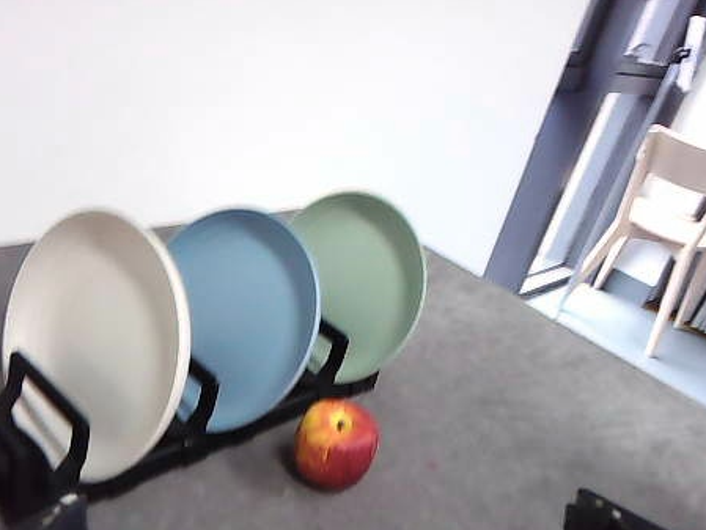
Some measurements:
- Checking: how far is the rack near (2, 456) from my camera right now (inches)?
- 20.2 inches
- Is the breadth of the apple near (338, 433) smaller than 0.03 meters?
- no
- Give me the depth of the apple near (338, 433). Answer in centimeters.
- 59.5 centimeters
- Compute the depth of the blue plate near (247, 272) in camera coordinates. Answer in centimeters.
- 64.8 centimeters
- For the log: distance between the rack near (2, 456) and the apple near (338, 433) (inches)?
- 10.1 inches
